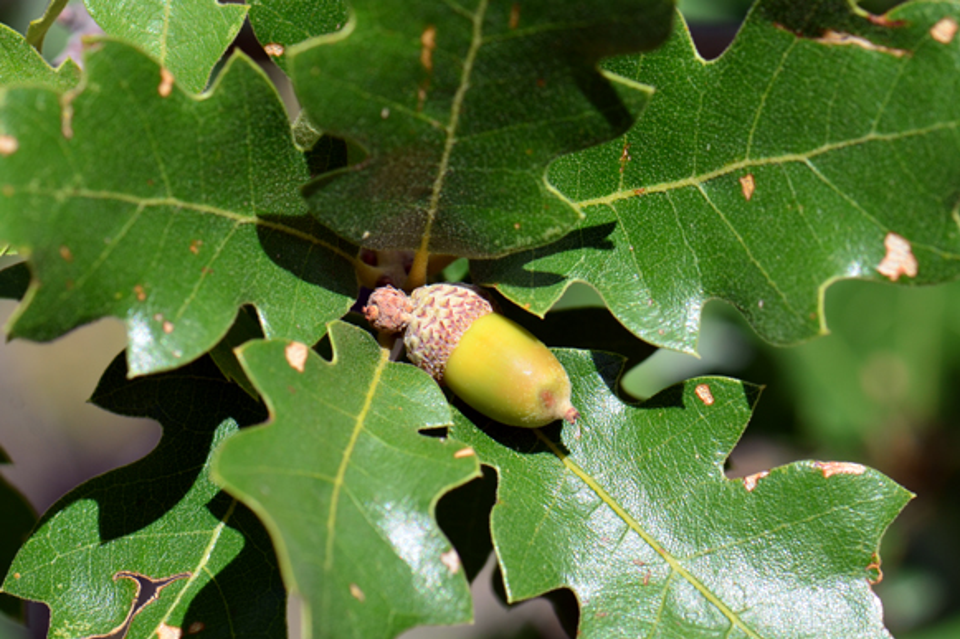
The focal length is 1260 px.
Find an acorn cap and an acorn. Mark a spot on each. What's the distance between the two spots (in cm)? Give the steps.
Acorn cap: pixel (440, 324), depth ≈ 13.4 cm
Acorn: pixel (476, 352), depth ≈ 13.3 cm
Difference across the image ≈ 0.5 cm
Depth difference = 13.4 - 13.3 = 0.1 cm
Total distance = √(difference across the image² + depth difference²) = √(0.5² + 0.1²) = 0.5 cm
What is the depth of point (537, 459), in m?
0.14
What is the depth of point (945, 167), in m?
0.12
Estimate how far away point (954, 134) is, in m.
0.12
